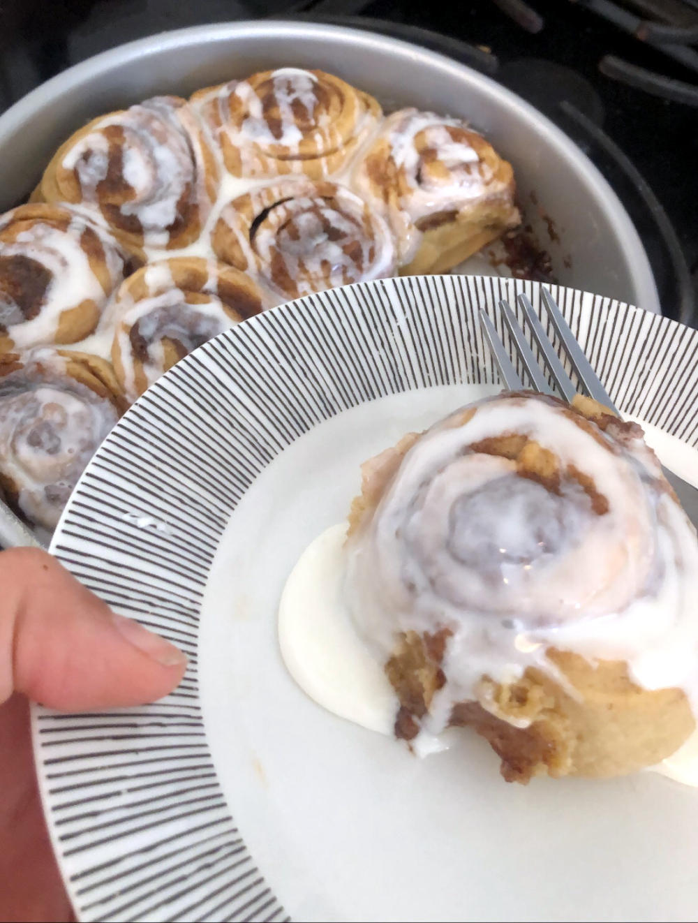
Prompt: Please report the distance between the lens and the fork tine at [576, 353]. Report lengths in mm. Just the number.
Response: 281

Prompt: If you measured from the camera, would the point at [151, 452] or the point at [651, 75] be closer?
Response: point at [151, 452]

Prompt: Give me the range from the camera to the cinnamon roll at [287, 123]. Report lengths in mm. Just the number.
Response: 353

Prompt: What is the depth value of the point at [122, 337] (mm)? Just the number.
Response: 320

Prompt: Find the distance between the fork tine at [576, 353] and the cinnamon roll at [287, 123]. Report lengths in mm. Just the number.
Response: 138

